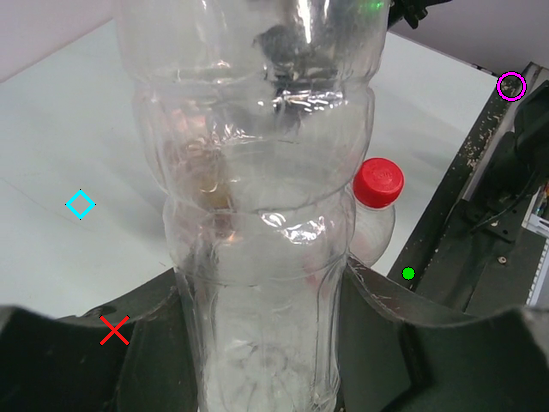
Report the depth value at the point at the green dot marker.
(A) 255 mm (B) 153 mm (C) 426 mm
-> (C)
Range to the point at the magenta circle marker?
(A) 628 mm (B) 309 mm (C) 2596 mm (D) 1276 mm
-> (A)
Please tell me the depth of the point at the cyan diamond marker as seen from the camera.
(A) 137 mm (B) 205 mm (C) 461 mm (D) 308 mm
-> (C)
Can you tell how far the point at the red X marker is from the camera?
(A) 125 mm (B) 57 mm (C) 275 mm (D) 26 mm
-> (B)
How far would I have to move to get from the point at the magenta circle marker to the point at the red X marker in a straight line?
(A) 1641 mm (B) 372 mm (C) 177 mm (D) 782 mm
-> (D)
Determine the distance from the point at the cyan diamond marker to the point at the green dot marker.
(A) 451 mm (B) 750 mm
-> (A)
